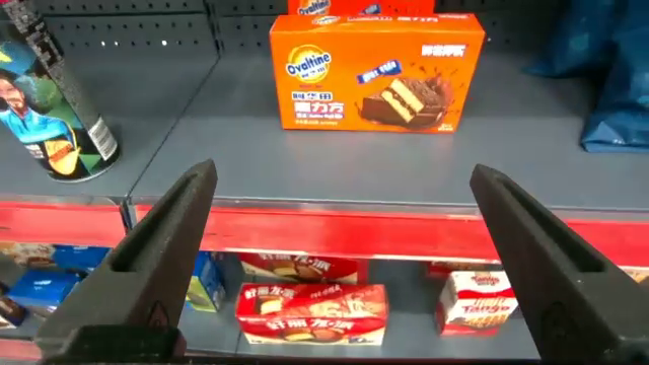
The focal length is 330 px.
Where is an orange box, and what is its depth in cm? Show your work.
Pixel: (375, 71)
Edge pixels: (275, 73), (473, 73)
Apparent size = 473 - 275 = 198 px
Real size ≈ 18.9 cm
Depth = focal length × real size / apparent size = 330 × 18.9 / 198 = 31.5 cm
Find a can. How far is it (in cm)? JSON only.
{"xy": [51, 117], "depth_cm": 27.7}
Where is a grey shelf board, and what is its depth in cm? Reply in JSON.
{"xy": [341, 167], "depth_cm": 32.3}
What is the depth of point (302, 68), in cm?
32.2
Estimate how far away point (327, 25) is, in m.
0.300
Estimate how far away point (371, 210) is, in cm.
28.3
